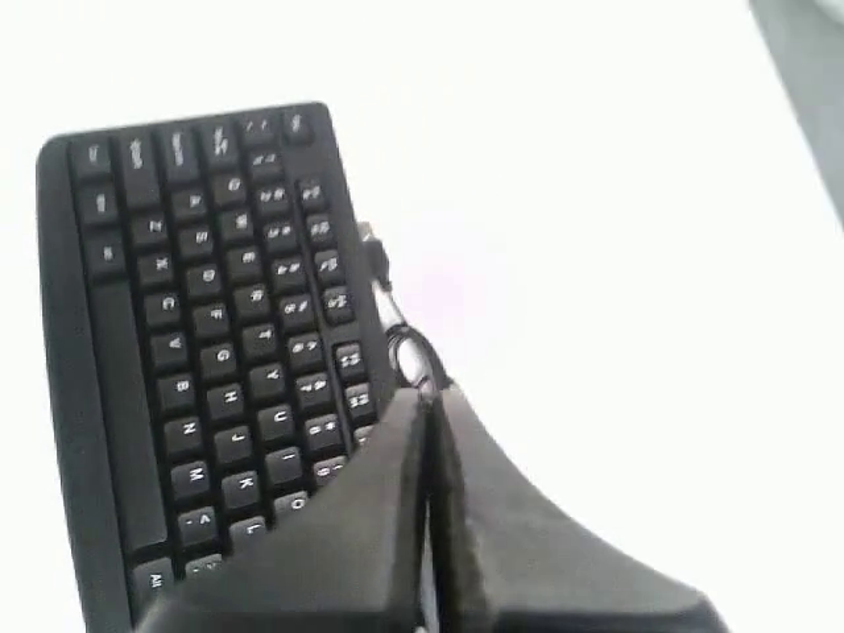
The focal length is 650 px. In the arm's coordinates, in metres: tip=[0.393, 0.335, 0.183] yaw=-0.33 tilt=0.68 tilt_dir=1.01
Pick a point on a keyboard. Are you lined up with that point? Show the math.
Keyboard: at (220, 375)
Going straight down, the gripper lands at: (336, 484)
Gap right in the image ≈ -0.056 m
Gap up in the image ≈ 0.046 m
Image right, in the arm's axes = (cos(yaw), sin(yaw)) = (cos(-0.33), sin(-0.33)) = (0.946, -0.324)
Image up, in the arm's axes = (-sin(yaw), cos(yaw)) = (0.324, 0.946)
Move = gap right × image right + gap up × image up = -0.056 × (0.946, -0.324) + 0.046 × (0.324, 0.946) = (-0.038, 0.062) m
Target = tip + move = (0.393, 0.335) + (-0.038, 0.062) = (0.355, 0.397) m
Distance to move = √((-0.038)² + 0.062²) = 0.073 m
Lined up (within 0.02 m)? 0.073 ≥ 0.02, so no
